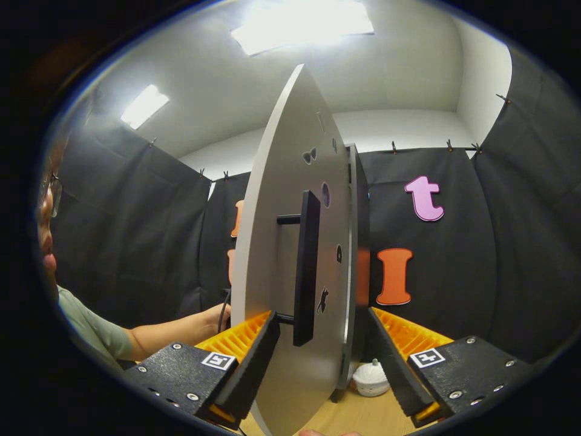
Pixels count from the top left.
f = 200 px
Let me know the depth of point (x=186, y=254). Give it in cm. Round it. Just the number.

82

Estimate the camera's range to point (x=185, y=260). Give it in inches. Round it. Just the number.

32

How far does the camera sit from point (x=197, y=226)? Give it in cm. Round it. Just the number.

89

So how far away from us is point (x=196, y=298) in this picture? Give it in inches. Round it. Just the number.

30

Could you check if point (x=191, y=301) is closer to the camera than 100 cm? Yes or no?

yes

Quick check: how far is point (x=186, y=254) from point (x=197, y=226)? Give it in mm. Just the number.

165

